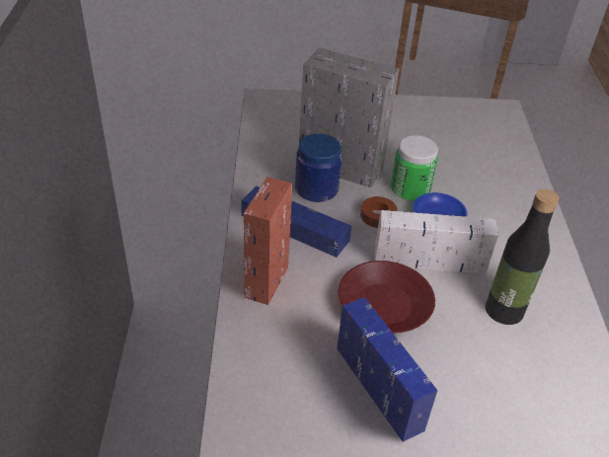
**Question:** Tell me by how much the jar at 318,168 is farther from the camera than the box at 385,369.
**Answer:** 30.9 cm

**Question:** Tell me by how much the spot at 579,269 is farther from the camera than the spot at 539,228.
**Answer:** 21.1 cm

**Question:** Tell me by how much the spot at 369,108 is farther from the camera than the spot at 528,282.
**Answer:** 18.4 cm

